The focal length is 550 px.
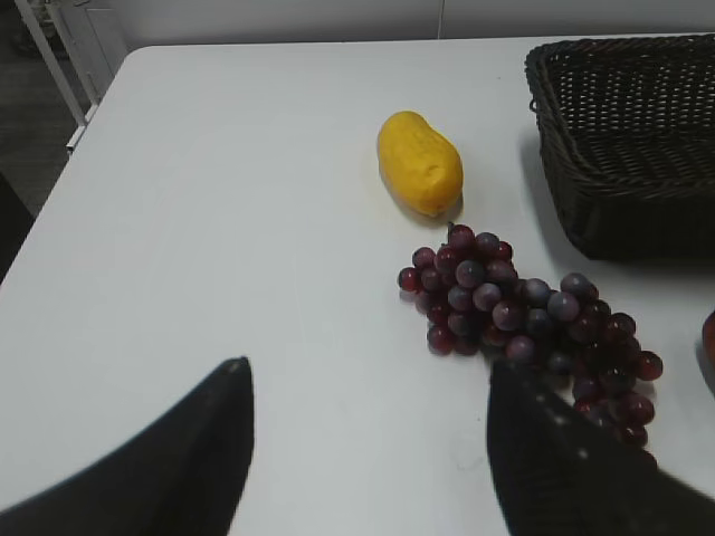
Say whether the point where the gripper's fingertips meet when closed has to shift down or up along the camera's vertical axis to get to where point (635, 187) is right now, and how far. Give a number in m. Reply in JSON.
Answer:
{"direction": "up", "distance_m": 0.074}

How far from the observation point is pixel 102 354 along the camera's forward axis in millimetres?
391

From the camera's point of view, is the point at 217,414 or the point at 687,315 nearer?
the point at 217,414

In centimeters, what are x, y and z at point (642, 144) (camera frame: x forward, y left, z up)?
(49.6, -25.3, 9.7)

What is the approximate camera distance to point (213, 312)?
41.3 centimetres

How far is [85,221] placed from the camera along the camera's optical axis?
476mm

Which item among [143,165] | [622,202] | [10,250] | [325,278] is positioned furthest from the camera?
[10,250]

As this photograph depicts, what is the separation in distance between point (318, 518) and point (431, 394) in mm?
104

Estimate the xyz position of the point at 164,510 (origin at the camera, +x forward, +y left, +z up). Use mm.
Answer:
(72, 25, -33)

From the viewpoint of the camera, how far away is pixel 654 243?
0.397 meters

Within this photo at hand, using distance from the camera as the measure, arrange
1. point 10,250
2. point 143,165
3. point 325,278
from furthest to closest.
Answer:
1. point 10,250
2. point 143,165
3. point 325,278

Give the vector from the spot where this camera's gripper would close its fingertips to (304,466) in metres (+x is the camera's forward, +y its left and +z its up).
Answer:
(0.217, 0.037, -0.099)

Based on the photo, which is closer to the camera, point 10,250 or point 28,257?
point 28,257

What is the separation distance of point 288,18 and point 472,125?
0.269 m

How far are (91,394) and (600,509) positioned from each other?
374 mm

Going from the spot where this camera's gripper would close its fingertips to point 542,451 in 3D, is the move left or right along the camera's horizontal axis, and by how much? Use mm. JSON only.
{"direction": "right", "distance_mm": 27}

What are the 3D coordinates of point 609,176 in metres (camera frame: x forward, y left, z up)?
(0.356, -0.160, 0.049)

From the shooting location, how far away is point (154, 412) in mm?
362

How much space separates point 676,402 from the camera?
1.174 ft

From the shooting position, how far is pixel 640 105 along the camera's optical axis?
48.7cm

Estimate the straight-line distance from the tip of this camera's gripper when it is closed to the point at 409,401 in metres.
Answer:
0.254

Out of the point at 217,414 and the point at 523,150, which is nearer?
the point at 217,414

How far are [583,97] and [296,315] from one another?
0.313 meters

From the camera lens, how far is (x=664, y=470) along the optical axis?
0.330 m

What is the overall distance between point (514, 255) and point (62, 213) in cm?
38.8

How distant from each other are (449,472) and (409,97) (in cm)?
39.2

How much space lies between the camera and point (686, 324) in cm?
39.5
